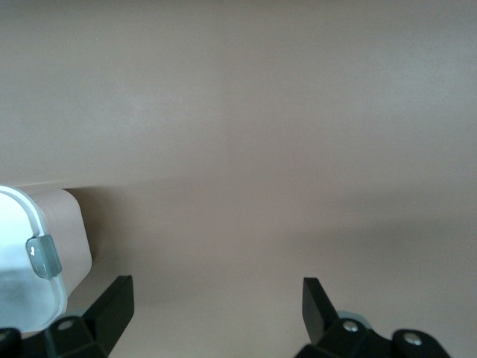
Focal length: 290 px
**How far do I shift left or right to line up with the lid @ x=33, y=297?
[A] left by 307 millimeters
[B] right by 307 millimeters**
[A] left by 307 millimeters

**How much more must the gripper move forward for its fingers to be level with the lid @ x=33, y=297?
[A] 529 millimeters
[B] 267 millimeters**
[B] 267 millimeters

